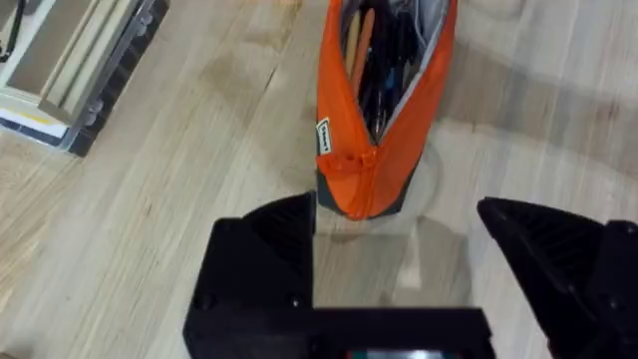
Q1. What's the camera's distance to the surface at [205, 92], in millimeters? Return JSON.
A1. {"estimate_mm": 372}

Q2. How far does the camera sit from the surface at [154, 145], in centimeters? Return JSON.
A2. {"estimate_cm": 35.8}

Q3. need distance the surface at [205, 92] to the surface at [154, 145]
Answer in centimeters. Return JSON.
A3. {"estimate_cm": 7.4}

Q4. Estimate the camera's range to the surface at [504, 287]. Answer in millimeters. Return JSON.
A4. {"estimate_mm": 323}

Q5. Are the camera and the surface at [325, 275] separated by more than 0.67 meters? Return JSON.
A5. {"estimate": false}

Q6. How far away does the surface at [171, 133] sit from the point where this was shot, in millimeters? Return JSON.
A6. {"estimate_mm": 361}

